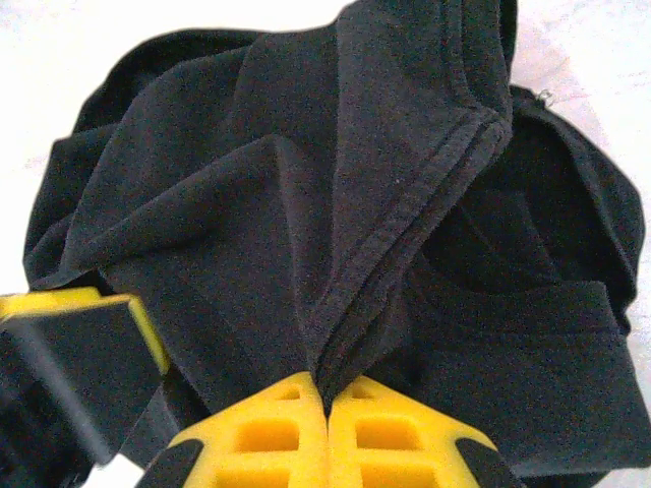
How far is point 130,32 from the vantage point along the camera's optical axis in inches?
11.58

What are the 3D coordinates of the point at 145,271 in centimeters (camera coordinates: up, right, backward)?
(-1.2, -8.1, -18.5)

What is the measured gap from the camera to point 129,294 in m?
0.181

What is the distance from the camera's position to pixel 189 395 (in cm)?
18.1

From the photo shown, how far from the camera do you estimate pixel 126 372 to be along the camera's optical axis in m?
0.151

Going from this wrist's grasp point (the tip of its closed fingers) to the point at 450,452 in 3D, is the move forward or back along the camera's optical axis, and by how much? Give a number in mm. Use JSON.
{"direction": "back", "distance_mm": 33}

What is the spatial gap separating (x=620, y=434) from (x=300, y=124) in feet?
0.546

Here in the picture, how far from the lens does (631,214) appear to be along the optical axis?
7.43 inches

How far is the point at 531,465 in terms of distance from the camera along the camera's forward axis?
0.453ft

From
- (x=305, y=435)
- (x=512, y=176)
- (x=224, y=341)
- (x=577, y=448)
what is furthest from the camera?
(x=512, y=176)

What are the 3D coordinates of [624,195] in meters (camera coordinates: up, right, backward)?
(0.024, 0.145, -0.189)

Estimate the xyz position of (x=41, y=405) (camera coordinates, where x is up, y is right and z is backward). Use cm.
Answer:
(-5.2, -9.2, -13.0)

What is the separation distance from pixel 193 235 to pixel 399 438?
143mm

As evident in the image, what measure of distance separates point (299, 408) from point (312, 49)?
0.513ft

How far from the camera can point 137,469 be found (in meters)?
0.278

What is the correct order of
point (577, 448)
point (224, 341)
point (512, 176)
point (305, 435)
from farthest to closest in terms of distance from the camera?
point (512, 176) > point (224, 341) > point (577, 448) > point (305, 435)

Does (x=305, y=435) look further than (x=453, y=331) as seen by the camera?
No

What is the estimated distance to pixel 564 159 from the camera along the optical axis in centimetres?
19.1

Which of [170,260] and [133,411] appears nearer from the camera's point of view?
[133,411]

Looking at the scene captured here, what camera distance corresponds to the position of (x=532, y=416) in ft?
0.458

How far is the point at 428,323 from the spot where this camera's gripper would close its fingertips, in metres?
0.078

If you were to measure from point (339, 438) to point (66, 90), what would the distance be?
0.352 m

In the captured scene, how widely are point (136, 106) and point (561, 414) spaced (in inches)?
9.38

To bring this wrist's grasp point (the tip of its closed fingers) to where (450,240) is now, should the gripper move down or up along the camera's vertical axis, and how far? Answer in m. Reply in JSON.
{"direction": "up", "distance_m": 0.037}

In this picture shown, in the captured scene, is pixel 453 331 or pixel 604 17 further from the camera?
pixel 604 17

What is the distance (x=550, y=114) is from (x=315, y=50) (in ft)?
0.410

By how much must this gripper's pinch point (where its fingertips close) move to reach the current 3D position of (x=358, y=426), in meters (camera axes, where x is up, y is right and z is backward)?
(0.003, 0.005, 0.023)
